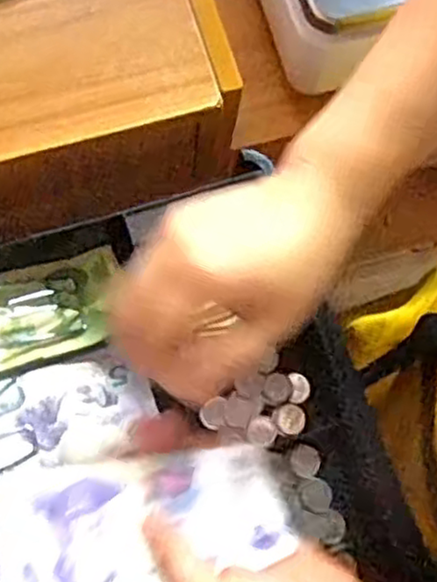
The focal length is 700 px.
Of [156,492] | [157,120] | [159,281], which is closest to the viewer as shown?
[159,281]

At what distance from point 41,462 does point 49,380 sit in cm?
5.1

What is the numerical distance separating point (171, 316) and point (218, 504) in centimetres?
10.3

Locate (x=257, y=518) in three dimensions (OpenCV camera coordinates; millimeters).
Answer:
(19, 110, 354)

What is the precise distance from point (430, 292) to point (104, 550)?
0.300 meters

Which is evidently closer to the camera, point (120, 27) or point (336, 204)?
point (336, 204)

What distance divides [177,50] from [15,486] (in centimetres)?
28.3

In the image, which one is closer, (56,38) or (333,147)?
(333,147)

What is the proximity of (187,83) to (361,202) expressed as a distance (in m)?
0.175

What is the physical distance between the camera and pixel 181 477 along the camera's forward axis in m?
0.357

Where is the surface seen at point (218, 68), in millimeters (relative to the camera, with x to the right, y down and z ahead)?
(0, -146, 452)

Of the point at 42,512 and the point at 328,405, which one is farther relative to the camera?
the point at 328,405

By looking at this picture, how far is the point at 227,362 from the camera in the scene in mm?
325

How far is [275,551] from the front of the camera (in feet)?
1.129

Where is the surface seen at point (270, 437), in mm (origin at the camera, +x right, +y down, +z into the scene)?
(32, 89, 445)

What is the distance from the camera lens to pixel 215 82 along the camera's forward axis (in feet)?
1.472

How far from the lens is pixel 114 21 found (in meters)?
0.455

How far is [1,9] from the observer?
451 millimetres

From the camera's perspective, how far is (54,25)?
1.482 ft

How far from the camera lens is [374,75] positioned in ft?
1.067

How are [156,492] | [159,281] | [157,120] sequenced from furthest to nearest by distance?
[157,120]
[156,492]
[159,281]

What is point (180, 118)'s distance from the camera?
44.9 centimetres

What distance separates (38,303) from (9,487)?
161mm
